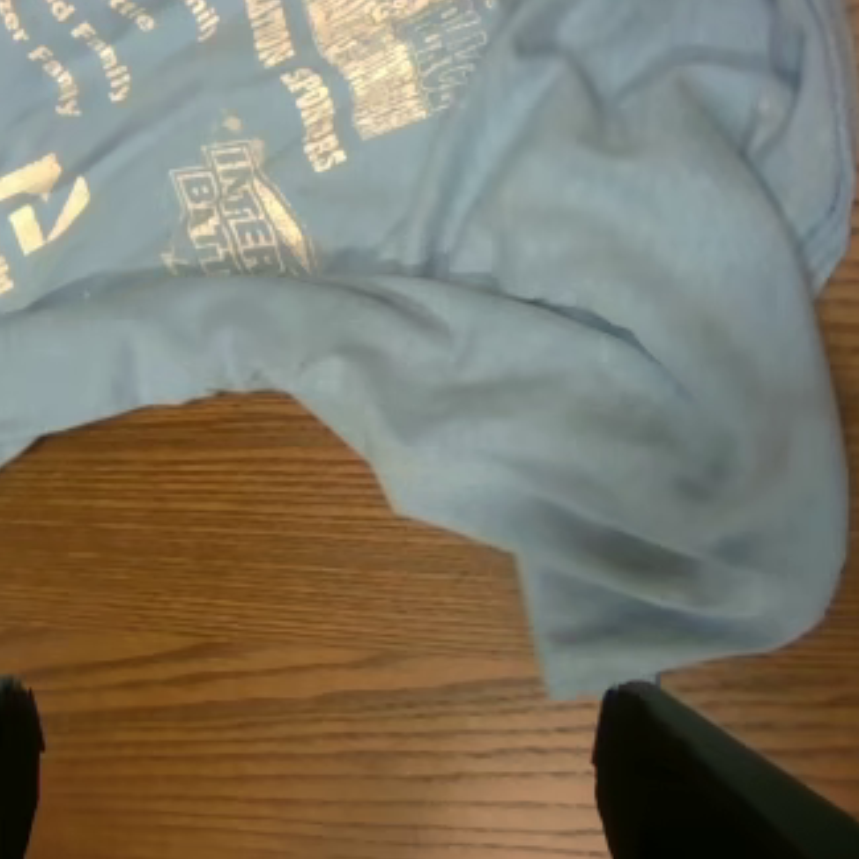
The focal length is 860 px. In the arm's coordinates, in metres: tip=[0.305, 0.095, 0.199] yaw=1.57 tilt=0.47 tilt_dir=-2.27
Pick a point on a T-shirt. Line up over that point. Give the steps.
T-shirt: pixel (9, 188)
Where the gripper would land: (529, 457)
Gap right in the picture ≈ -0.220 m
Gap up in the picture ≈ 0.091 m
Picture right, in the arm's axes = (cos(yaw), sin(yaw)) = (cos(1.57), sin(1.57)) = (0.001, 1.000)
Picture up, in the arm's axes = (-sin(yaw), cos(yaw)) = (-1.000, 0.001)
Move = gap right × picture right + gap up × picture up = -0.220 × (0.001, 1.000) + 0.091 × (-1.000, 0.001) = (-0.091, -0.220) m
New position = tip + move = (0.305, 0.095) + (-0.091, -0.220) = (0.214, -0.125) m
Distance to move = √((-0.091)² + (-0.220)²) = 0.238 m
Lined up already (within 0.02 m)? 0.238 ≥ 0.02, so no
